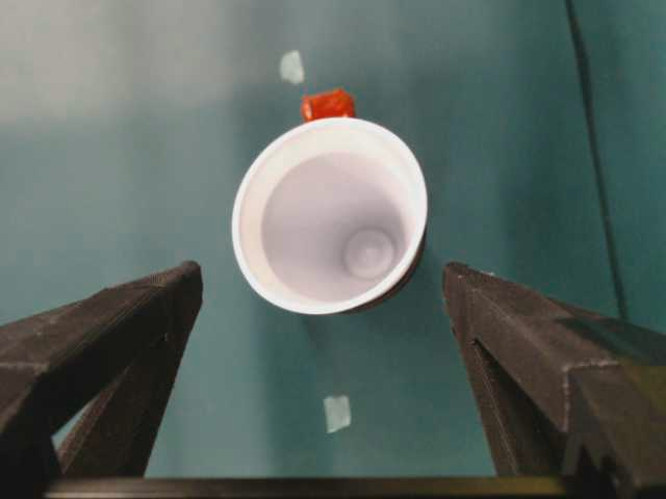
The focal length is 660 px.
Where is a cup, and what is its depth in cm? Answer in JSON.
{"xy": [331, 213], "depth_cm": 30.3}
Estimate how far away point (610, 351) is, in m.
0.069
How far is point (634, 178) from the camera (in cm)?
33.1
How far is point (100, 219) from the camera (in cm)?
33.6
